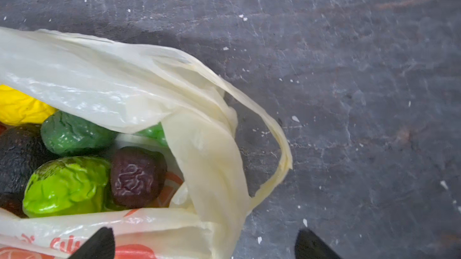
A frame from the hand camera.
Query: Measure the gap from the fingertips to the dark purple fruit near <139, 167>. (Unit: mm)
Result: Distance is 116 mm.
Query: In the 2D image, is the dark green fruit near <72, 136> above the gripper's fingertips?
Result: Yes.
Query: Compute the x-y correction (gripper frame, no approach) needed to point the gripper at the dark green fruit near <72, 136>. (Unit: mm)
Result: The gripper should go 127 mm to the left and 22 mm down.
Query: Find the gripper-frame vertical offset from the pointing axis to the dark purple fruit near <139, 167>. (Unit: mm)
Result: You'd move 38 mm down.
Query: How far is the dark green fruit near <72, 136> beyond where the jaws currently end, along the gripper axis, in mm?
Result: About 116 mm.
